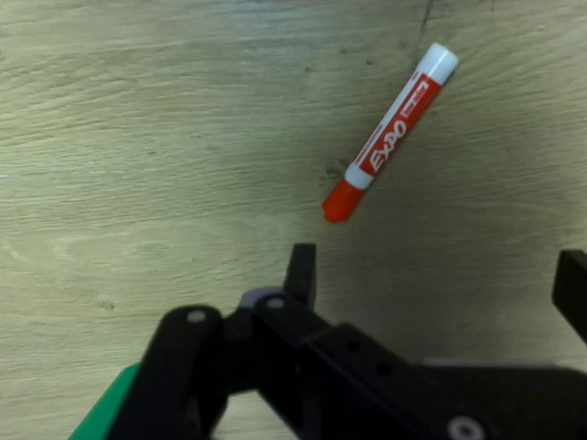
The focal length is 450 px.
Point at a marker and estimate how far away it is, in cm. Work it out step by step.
Position in the image: (391, 137)
Edges: (327, 220), (449, 49)
Span in the image = sqrt((449 - 327)^2 + (220 - 49)^2) = 210 px
Real span ≈ 12.3 cm
Depth = focal length * real span / span in the image = 450 * 12.3 / 210 = 26.4 cm
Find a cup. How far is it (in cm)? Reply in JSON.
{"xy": [103, 406], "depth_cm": 28.7}
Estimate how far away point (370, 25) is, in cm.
25.1
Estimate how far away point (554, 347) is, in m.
0.33
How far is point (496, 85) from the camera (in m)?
0.26
